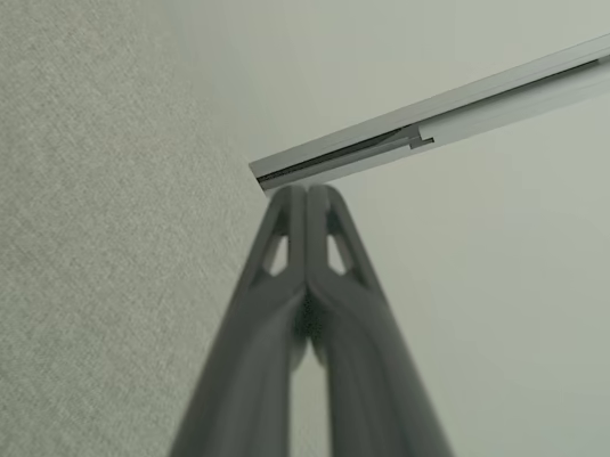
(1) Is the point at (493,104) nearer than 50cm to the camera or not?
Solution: no
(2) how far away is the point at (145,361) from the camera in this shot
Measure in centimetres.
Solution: About 25.5cm.
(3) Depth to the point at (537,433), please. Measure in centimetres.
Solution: Roughly 114.1cm from the viewpoint.
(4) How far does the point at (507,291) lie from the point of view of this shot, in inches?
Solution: Approximately 36.6in.
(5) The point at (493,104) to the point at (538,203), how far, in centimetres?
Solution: They're about 18.2cm apart.
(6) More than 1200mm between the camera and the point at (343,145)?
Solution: no
